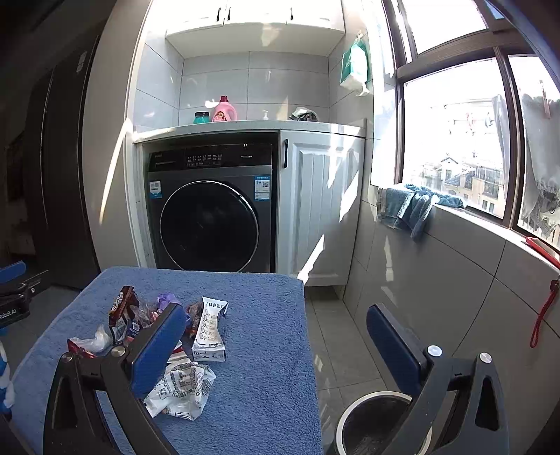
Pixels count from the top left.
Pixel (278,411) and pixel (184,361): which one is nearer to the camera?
pixel (278,411)
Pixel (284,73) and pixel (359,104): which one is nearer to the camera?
pixel (359,104)
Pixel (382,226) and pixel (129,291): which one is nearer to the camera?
pixel (129,291)
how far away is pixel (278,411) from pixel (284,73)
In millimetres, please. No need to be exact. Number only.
1786
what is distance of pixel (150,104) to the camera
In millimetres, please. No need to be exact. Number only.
863
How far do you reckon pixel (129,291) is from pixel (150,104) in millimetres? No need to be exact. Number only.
1116
